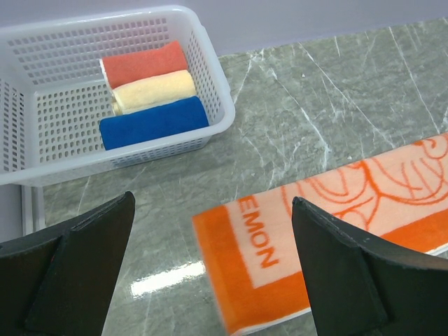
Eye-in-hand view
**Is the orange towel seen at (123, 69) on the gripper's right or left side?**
left

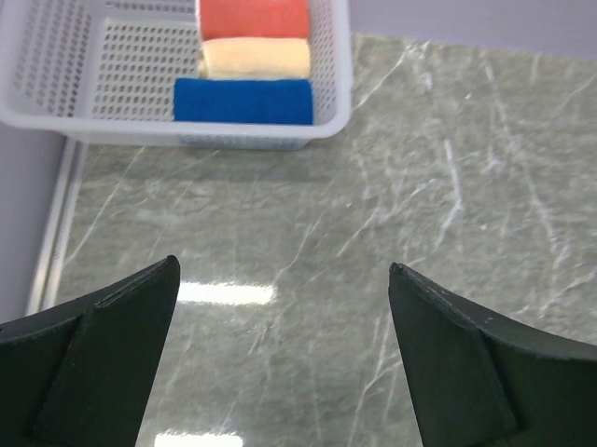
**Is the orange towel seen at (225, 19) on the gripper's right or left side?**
left

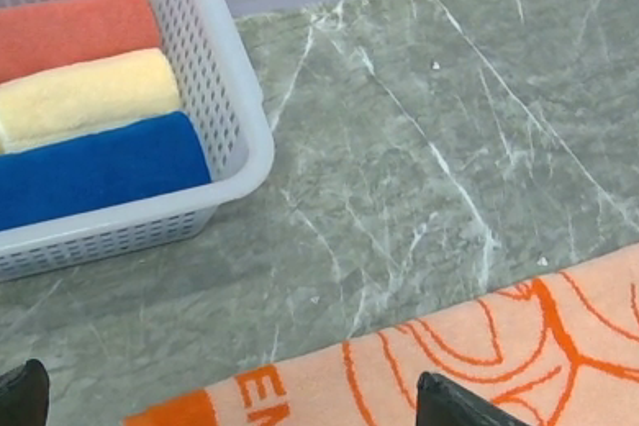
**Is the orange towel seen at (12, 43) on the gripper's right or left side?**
left

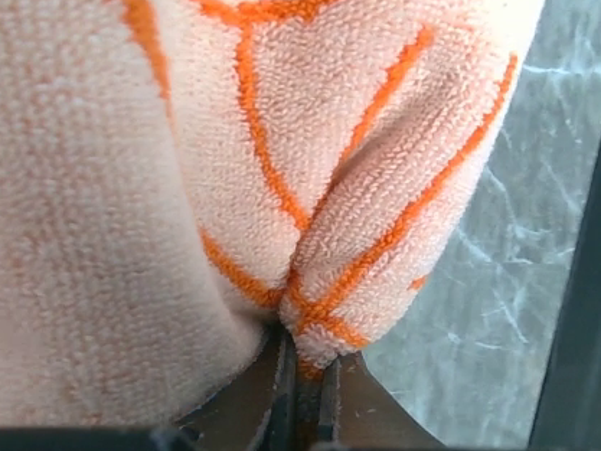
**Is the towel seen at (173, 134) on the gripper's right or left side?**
left

